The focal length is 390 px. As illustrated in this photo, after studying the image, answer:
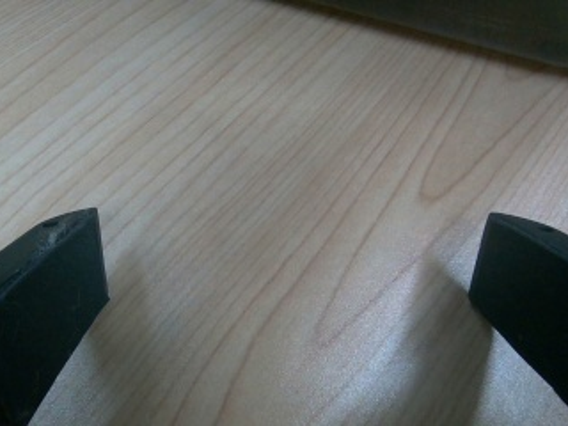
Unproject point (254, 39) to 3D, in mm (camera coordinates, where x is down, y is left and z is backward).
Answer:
(-60, 10, -133)

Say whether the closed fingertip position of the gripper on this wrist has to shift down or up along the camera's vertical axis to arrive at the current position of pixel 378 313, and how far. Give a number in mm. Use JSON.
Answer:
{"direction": "down", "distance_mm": 17}

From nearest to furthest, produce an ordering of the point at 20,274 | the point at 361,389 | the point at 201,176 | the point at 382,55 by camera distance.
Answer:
the point at 20,274 → the point at 361,389 → the point at 201,176 → the point at 382,55

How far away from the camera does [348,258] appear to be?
10.2 centimetres

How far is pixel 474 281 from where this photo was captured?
3.91 inches

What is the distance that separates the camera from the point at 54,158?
108 millimetres

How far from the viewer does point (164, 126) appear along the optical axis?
115 millimetres

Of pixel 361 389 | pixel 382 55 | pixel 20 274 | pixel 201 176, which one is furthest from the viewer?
pixel 382 55

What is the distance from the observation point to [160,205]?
0.104 meters

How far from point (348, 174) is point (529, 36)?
0.080m

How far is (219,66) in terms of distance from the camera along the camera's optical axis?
12.7 centimetres

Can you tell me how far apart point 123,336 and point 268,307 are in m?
0.036

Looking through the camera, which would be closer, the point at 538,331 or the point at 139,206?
the point at 538,331

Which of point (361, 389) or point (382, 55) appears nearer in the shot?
point (361, 389)

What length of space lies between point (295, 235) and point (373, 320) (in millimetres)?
29

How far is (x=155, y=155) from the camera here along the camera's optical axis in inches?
4.36

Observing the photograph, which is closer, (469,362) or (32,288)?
(32,288)

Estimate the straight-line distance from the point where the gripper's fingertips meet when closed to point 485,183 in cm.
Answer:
6.0

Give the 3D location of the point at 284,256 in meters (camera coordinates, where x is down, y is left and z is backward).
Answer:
(0.011, 0.000, -0.101)

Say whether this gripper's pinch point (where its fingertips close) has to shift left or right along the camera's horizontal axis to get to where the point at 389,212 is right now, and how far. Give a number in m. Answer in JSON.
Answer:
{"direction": "right", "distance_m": 0.029}

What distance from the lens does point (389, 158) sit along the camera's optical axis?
117mm

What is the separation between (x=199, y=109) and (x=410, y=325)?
8.6 cm

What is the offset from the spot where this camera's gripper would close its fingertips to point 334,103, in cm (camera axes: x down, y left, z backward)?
(-4.2, -1.6, -1.0)

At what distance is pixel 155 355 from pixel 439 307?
0.070 m

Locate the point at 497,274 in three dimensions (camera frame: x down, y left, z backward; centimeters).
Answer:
(1.3, -4.4, -8.3)

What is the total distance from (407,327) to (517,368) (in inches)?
1.03

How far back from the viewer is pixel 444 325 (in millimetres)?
97
